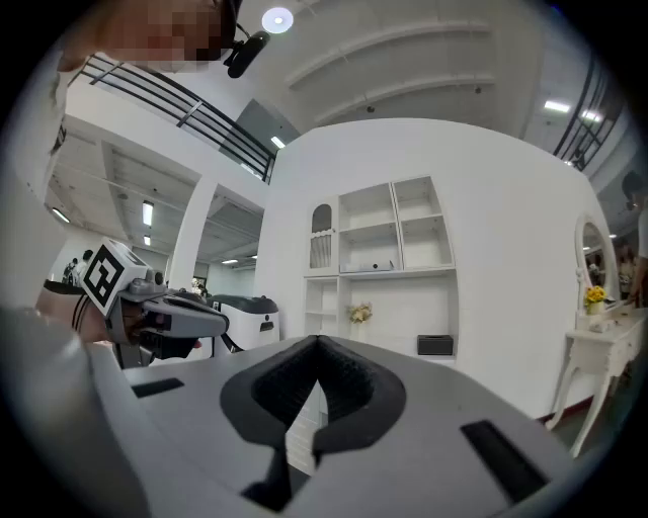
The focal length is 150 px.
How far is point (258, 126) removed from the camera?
3152 mm

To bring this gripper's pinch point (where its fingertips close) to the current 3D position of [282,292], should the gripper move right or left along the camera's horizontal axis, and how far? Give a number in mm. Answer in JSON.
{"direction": "left", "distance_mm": 384}

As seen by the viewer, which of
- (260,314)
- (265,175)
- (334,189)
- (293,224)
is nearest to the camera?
(260,314)

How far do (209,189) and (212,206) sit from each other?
0.920 m

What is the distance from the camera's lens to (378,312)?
3.430 feet

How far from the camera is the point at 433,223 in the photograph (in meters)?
0.841

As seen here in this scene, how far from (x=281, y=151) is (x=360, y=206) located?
7.264 feet

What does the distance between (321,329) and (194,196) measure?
192.5 cm

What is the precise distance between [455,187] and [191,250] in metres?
2.441

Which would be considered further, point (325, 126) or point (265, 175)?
point (265, 175)

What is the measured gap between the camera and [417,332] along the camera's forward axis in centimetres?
86.5

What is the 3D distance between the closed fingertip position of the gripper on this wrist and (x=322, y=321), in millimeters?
1259

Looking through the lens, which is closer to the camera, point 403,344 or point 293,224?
point 403,344

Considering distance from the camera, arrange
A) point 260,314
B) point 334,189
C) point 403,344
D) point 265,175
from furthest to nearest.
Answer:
point 265,175 > point 334,189 > point 260,314 > point 403,344

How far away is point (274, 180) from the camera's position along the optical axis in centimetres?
223.0

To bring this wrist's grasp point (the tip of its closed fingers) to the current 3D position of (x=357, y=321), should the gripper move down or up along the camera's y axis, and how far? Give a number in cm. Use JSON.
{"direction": "down", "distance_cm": 36.1}

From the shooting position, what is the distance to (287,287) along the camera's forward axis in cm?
154.8

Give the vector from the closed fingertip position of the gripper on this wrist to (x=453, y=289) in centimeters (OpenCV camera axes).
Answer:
(77.5, 11.7, 60.7)

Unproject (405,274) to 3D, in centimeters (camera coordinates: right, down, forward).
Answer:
(52.7, 8.8, 87.2)

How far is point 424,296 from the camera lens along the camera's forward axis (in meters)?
0.901

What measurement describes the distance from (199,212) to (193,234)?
256mm

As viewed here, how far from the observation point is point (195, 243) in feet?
4.453

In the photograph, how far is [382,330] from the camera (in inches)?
39.10

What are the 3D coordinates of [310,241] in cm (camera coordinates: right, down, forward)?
(-7.8, -15.2, 119.7)

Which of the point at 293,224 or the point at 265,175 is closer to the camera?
the point at 293,224

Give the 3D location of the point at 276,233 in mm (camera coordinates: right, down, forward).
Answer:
(-539, -340, 1847)

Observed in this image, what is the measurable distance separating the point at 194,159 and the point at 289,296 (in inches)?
77.28
